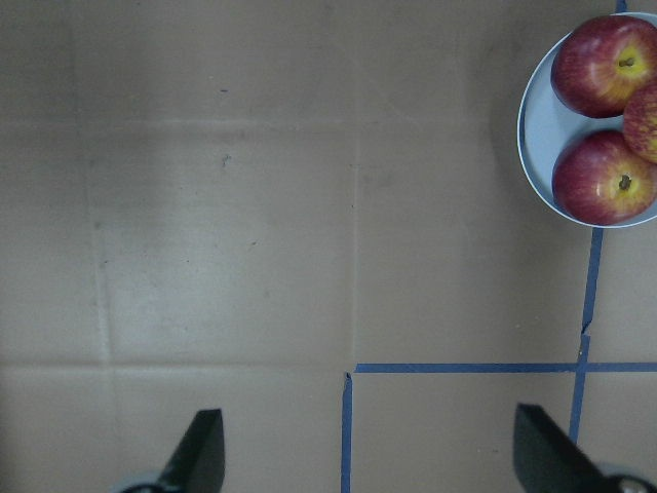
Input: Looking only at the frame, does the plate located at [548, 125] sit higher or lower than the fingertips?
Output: In the frame, the plate located at [548, 125] appears higher than the fingertips.
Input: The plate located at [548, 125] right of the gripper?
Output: yes
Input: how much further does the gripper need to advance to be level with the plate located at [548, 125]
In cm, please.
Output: About 28.7 cm along the axis.
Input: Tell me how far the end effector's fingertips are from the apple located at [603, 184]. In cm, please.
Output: 31.8 cm from the fingertips.
